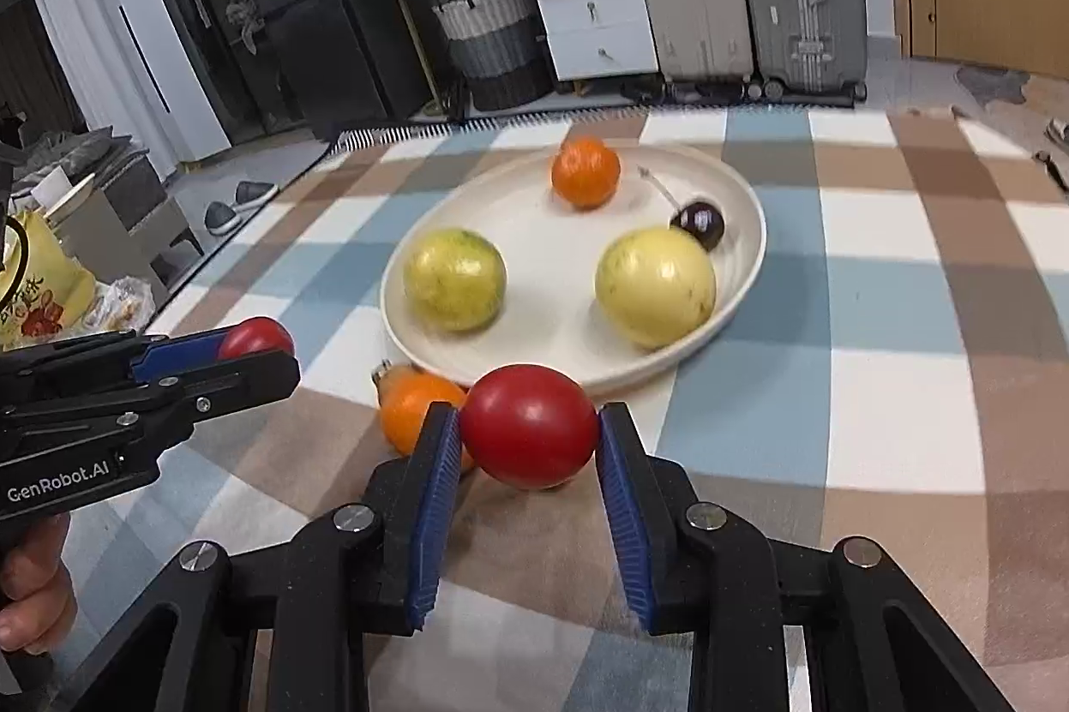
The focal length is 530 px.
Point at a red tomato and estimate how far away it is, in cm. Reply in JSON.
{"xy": [527, 424], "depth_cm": 11.2}
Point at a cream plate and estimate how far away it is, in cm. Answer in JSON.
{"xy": [551, 320], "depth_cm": 25.3}
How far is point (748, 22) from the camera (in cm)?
127.0
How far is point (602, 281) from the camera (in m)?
0.206
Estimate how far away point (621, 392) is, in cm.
21.1
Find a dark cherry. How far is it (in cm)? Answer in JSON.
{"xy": [699, 219], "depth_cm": 24.8}
